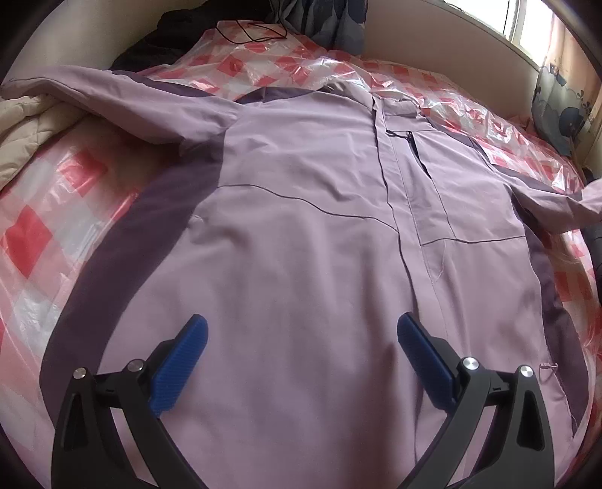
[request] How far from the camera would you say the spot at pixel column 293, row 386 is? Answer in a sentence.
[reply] From the viewpoint of this photo, the spot at pixel column 293, row 386 is 13 cm away.
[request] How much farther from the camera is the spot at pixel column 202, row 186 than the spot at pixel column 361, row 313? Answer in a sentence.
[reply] The spot at pixel column 202, row 186 is more remote from the camera than the spot at pixel column 361, row 313 by 7 cm.
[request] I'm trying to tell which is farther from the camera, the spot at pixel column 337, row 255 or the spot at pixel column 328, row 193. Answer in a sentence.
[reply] Between the spot at pixel column 337, row 255 and the spot at pixel column 328, row 193, the one lying at greater depth is the spot at pixel column 328, row 193.
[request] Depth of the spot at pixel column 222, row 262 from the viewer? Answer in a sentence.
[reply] From where the picture was taken, the spot at pixel column 222, row 262 is about 17 cm away.
